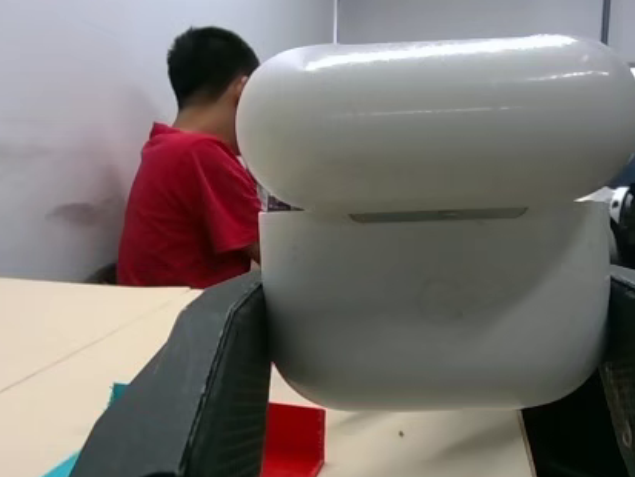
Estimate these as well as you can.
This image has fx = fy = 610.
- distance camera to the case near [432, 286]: 8.4 cm.
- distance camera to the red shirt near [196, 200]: 111.9 cm.
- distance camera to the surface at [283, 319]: 9.0 cm.
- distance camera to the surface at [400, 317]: 8.6 cm.
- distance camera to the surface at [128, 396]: 6.7 cm.
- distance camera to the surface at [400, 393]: 8.8 cm.
